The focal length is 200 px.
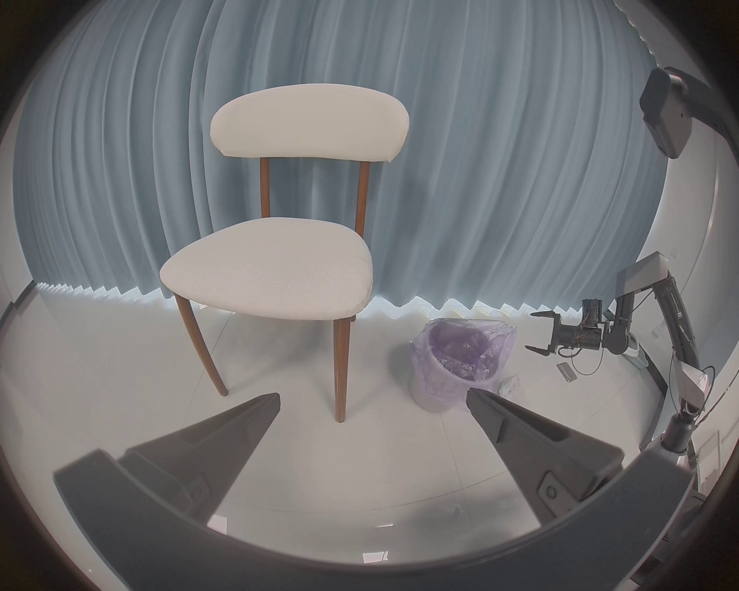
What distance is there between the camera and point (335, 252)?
378 mm

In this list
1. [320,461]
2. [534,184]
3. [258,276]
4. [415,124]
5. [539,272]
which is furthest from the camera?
[539,272]

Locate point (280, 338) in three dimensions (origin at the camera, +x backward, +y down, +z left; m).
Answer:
(-0.719, 0.161, 0.346)

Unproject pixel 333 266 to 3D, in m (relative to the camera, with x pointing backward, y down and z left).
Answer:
(-0.338, -0.053, 0.063)

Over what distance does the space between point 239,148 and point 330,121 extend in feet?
0.739

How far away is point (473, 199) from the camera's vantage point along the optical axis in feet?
2.172

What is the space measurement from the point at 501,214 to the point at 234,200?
104.3cm

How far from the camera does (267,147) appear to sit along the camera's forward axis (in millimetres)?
371

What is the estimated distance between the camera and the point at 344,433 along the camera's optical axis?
50.1 cm

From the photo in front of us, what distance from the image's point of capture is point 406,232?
28.80 inches

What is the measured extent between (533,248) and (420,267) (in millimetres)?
609

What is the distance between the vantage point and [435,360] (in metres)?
0.479

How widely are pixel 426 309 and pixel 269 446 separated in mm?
855

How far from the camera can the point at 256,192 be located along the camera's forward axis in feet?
1.824

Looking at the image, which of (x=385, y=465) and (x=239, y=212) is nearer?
(x=385, y=465)

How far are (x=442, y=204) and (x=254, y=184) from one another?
66.9 centimetres

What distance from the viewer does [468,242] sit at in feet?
2.516

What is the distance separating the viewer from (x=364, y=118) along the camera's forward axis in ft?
1.093

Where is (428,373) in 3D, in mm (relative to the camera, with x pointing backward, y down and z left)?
(-502, 207, -158)

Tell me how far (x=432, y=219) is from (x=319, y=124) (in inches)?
20.60

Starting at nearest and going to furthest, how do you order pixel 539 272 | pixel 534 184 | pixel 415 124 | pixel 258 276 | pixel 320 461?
pixel 258 276 → pixel 320 461 → pixel 415 124 → pixel 534 184 → pixel 539 272

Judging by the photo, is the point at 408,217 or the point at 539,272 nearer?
the point at 408,217
